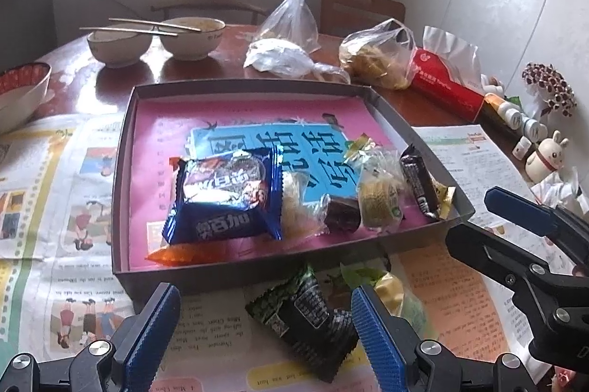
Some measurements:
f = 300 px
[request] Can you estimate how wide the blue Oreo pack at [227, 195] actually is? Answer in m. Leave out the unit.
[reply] 0.065
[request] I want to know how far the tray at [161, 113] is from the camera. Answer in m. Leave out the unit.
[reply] 0.291
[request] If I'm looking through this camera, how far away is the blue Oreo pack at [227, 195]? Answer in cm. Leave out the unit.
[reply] 16.9
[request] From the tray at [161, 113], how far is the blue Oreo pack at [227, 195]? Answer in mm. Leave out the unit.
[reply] 180
